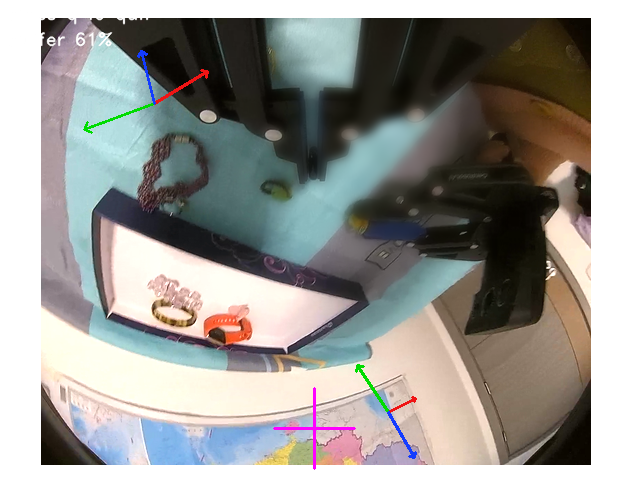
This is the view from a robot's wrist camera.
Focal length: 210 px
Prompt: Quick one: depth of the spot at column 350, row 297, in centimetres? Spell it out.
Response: Twenty-three centimetres.

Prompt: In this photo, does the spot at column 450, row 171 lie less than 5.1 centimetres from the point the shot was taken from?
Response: No.

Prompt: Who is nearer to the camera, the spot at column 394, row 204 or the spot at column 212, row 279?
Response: The spot at column 394, row 204.

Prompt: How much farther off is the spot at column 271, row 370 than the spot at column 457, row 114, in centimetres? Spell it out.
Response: Twenty-one centimetres.

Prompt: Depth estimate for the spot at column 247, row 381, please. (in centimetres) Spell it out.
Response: Thirty-one centimetres.

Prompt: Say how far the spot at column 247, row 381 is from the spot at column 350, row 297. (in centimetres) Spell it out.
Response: Twenty-eight centimetres.

